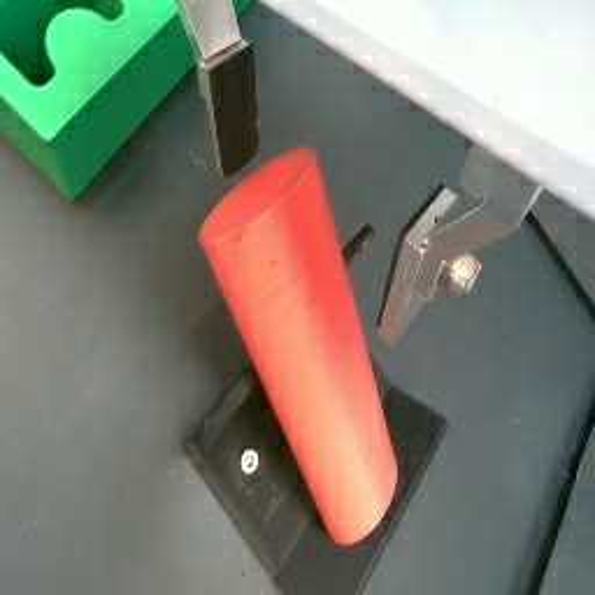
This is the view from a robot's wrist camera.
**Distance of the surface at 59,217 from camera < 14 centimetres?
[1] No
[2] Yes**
[1]

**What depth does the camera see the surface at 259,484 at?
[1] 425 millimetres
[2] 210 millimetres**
[2]

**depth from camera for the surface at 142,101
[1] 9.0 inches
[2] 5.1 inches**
[1]

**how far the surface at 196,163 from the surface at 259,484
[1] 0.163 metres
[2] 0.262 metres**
[1]

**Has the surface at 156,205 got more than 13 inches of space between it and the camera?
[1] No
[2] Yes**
[1]

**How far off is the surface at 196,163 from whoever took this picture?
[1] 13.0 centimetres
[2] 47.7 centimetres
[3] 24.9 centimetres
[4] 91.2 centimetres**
[3]

